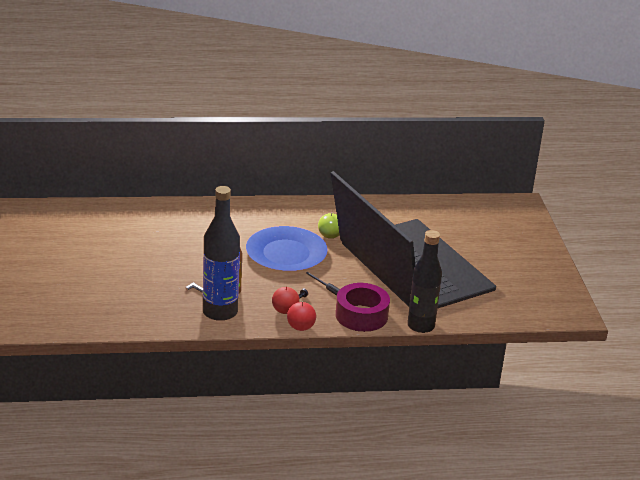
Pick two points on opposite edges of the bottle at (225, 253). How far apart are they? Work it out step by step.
Physical size ≈ 7.4 cm
Endpoints: (203, 253), (239, 253)
Apparent size = 239 − 203 = 36 px
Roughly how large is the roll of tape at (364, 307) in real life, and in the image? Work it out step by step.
Physical size ≈ 11.0 cm
Endpoints: (336, 305), (388, 309)
Apparent size = √((388 − 336)² + (309 − 305)²) = 52 px
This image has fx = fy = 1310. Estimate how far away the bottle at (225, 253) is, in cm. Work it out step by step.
Depth = focal length × physical size ÷ apparent size = 1310 × 7.4 ÷ 36 = 269.3 cm
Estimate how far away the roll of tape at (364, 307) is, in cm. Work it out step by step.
Depth = focal length × physical size ÷ apparent size = 1310 × 11.0 ÷ 52 = 277.1 cm
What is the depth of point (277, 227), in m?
3.09
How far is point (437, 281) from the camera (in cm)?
273.7
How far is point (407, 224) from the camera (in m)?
3.14
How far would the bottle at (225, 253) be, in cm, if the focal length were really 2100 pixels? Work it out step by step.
Depth = focal length × physical size ÷ apparent size = 2100 × 7.4 ÷ 36 = 431.7 cm
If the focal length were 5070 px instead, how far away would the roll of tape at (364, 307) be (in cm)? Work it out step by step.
Depth = focal length × physical size ÷ apparent size = 5070 × 11.0 ÷ 52 = 1072.5 cm
